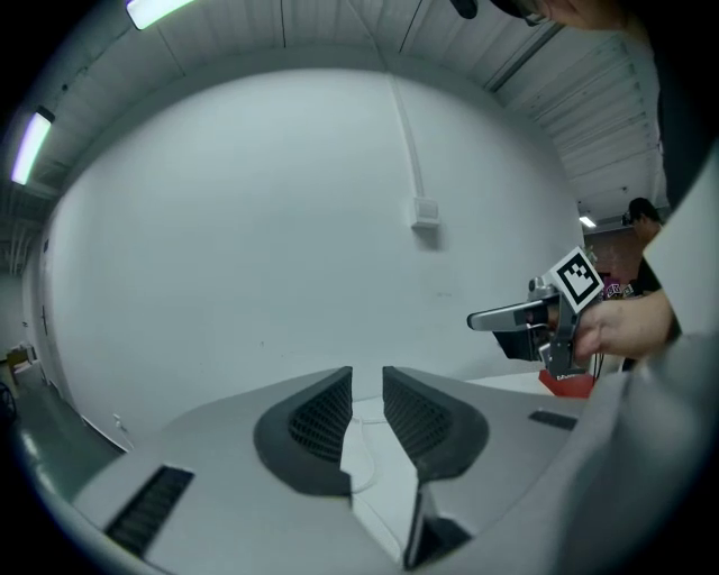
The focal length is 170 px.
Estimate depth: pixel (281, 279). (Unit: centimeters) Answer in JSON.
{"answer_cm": 45.4}

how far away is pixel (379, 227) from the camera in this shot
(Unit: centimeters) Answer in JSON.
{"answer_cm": 50.2}

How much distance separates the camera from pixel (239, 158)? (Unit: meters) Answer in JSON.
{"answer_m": 0.422}

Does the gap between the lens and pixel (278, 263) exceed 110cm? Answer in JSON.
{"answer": false}

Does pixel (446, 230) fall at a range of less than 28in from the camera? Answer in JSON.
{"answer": true}

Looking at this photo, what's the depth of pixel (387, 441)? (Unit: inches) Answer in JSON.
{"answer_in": 12.4}

